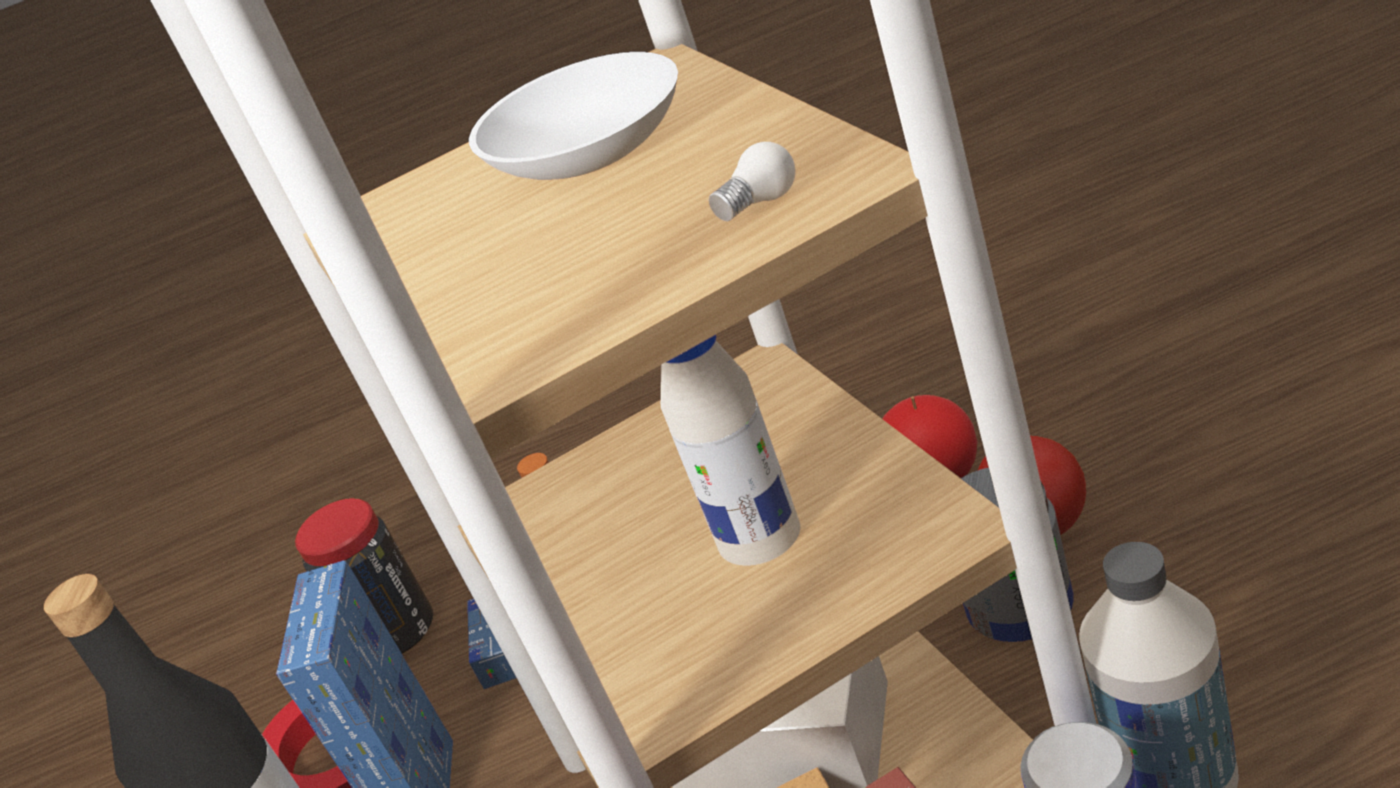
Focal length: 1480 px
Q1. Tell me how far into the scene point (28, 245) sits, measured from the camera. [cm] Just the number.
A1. 215.9

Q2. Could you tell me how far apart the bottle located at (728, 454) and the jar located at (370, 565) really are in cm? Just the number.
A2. 46.7

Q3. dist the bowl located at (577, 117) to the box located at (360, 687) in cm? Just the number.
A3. 38.8

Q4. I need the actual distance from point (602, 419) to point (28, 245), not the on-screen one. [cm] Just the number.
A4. 124.9

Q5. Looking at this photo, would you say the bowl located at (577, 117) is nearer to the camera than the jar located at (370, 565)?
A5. Yes.

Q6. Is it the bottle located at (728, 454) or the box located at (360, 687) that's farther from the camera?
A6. box

